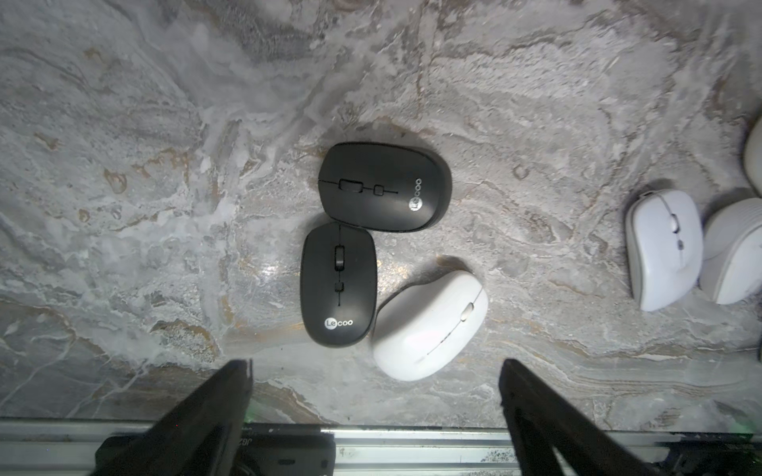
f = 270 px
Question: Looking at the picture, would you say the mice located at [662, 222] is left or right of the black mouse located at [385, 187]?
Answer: right

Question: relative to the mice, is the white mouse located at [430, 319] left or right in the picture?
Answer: left

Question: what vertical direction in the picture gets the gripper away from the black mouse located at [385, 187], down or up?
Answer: down

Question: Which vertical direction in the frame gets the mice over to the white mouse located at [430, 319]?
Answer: down

